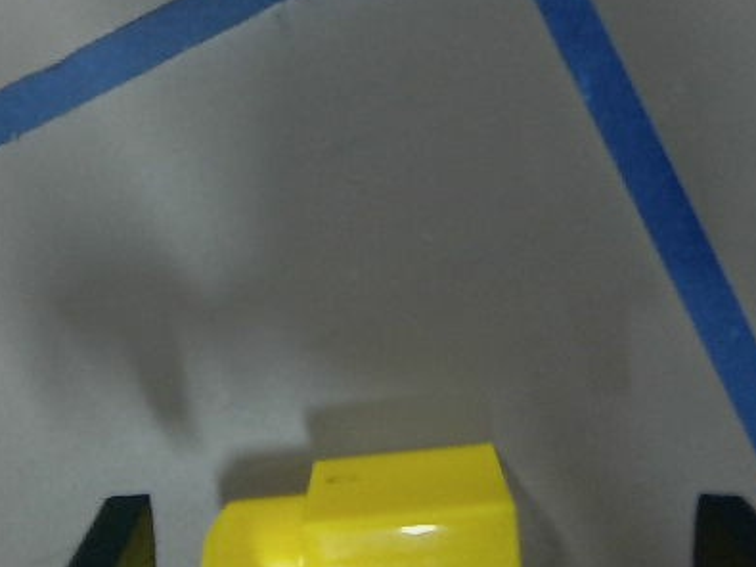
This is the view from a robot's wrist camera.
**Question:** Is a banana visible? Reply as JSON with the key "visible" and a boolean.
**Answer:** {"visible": false}

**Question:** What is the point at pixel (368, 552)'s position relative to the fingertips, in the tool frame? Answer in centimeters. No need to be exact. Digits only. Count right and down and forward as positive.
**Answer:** (-1, 1, 0)

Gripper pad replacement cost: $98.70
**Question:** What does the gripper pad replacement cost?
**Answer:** The gripper pad replacement costs $98.70.

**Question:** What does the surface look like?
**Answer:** It is a plain, greyish flat surface marked with strips of tape.

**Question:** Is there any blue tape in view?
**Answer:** Yes, there is.

